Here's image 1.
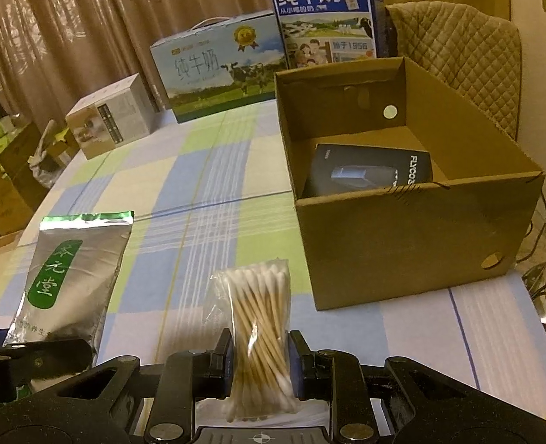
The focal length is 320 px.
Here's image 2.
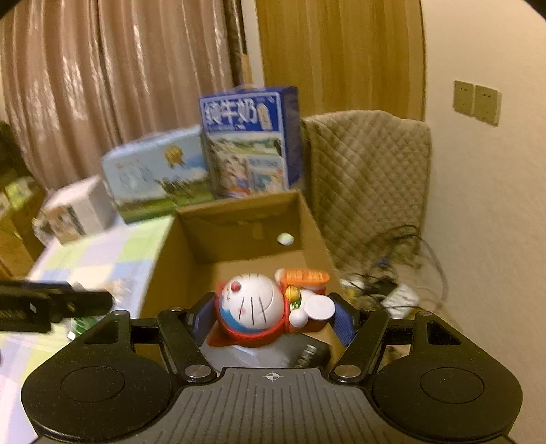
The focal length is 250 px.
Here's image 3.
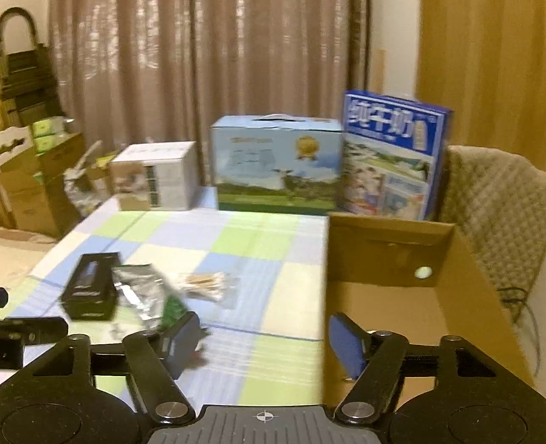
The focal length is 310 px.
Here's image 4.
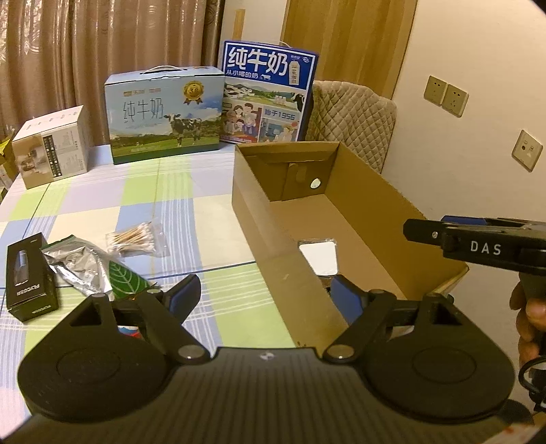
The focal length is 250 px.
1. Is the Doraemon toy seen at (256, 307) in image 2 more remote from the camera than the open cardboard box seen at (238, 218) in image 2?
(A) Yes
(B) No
B
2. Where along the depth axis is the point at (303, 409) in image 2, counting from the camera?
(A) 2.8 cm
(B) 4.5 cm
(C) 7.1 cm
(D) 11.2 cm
B
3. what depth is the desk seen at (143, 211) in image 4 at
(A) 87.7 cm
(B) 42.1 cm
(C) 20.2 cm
B
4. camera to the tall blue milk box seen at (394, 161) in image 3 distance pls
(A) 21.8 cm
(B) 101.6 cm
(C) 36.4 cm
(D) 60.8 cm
D
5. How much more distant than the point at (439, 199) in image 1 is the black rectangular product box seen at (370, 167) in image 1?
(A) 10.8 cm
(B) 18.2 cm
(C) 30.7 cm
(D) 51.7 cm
A
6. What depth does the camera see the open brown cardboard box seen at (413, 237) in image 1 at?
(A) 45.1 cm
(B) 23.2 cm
B
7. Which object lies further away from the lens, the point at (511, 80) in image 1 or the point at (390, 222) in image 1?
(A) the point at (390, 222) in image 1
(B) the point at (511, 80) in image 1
B
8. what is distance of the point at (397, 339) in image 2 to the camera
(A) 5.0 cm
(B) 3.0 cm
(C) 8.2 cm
C
